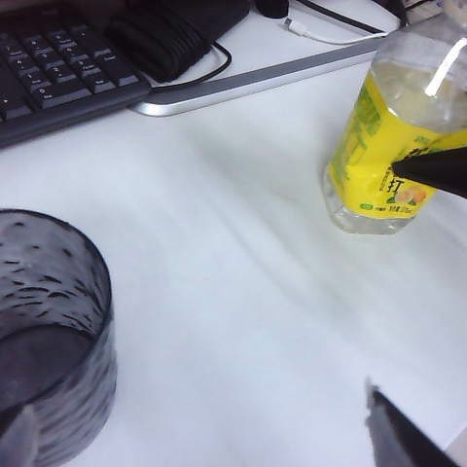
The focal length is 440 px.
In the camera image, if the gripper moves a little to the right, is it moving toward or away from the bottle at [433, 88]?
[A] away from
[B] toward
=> [B]
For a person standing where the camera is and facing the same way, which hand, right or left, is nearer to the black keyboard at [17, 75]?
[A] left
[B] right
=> [A]
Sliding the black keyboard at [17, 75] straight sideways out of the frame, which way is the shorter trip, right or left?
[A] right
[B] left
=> [B]
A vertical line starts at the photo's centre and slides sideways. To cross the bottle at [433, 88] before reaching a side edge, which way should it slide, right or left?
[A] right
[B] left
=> [A]
